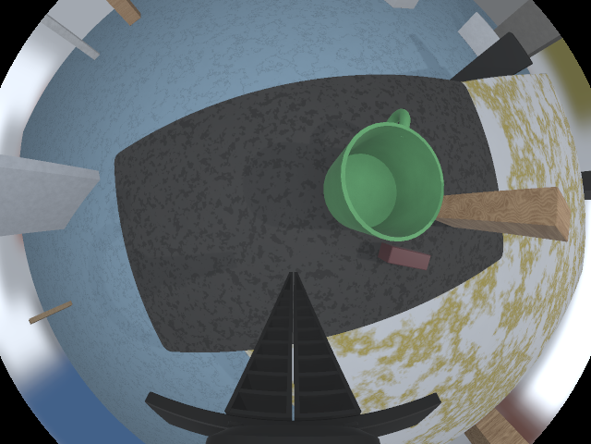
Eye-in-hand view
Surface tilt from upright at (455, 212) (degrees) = 0 degrees
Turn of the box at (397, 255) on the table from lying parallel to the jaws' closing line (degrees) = 13 degrees
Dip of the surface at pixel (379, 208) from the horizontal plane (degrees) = 0 degrees
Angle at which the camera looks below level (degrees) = 87 degrees
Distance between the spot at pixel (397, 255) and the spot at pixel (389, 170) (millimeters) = 96 mm
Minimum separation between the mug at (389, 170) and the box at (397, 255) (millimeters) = 19 mm
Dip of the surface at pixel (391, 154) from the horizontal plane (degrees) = 90 degrees
